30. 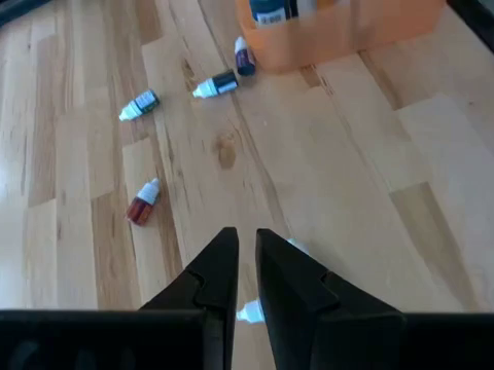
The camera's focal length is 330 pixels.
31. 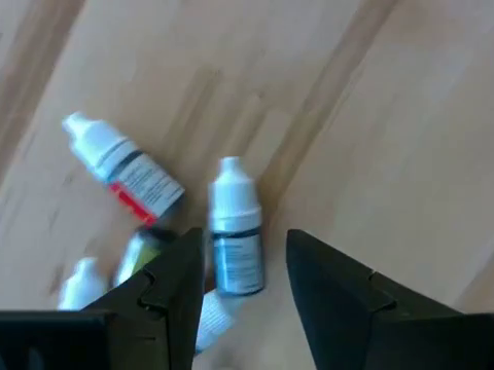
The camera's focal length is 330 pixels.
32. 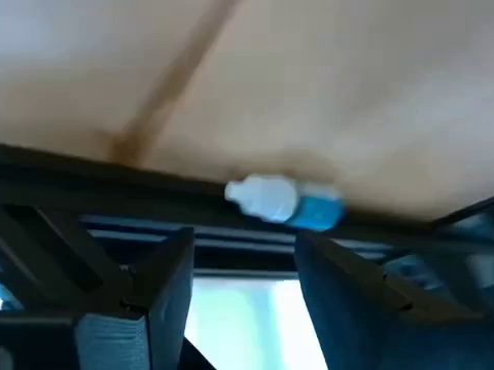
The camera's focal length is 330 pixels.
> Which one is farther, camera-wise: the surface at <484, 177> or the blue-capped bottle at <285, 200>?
The surface at <484, 177> is the farther one.
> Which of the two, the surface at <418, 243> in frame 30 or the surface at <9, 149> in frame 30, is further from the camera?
The surface at <9, 149> in frame 30, by depth.
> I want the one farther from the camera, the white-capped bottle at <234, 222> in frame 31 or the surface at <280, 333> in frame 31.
Looks like the surface at <280, 333> in frame 31.
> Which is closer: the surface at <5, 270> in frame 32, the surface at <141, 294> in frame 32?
The surface at <141, 294> in frame 32 is closer to the camera.
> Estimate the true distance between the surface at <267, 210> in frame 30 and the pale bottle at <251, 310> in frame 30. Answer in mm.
Just about 85 mm.
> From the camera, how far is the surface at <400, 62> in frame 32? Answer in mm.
The surface at <400, 62> in frame 32 sits about 98 mm away.
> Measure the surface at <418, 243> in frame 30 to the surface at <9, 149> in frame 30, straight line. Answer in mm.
Roughly 460 mm.
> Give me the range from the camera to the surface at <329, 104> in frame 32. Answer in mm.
I'd estimate 109 mm.
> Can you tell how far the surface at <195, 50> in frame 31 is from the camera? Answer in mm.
120 mm.
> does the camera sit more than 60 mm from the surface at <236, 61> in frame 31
yes
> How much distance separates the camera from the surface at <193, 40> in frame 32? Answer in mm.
Depth: 79 mm.
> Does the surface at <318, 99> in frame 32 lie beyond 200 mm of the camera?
no
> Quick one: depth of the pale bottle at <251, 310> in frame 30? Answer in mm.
247 mm.
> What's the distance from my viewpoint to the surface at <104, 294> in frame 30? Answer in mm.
Estimated at 292 mm.
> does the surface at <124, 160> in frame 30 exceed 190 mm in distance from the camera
yes
